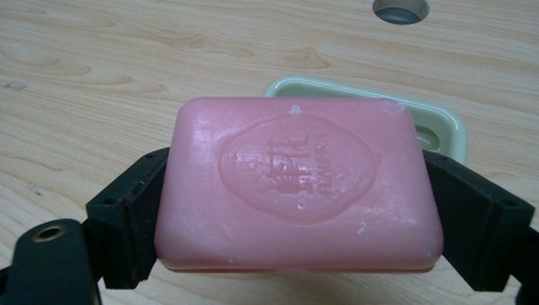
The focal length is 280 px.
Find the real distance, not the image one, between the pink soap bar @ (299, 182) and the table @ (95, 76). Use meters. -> 0.260
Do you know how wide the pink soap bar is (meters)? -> 0.047
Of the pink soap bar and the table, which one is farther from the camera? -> table
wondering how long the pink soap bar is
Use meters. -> 0.071
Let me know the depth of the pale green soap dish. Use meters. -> 0.163
